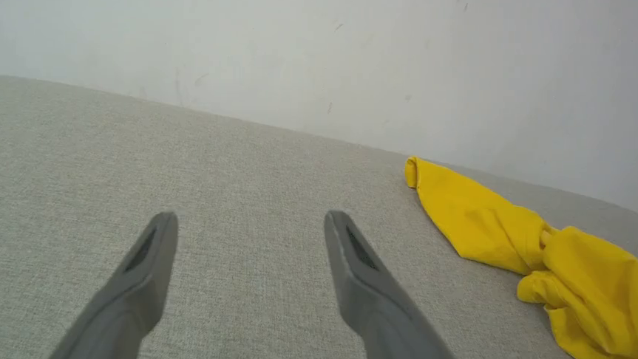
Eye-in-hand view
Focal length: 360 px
Prompt: How far are the spot at pixel (x=76, y=9) and the shirt at (x=606, y=282) from each other?
Response: approx. 68.6 centimetres

Prompt: What is the direct line distance between the spot at pixel (x=442, y=18) and the spot at pixel (x=281, y=97)?
Response: approx. 27.5 centimetres

Prompt: Please determine how far apart the spot at pixel (x=83, y=287) and the spot at pixel (x=143, y=95) are.
Response: approx. 47.3 centimetres

Prompt: What's the depth to the spot at pixel (x=508, y=111)?
Response: approx. 68.3 centimetres

Prompt: Compute the depth of the shirt at (x=606, y=282) in camera coordinates.
Response: approx. 26.9 centimetres

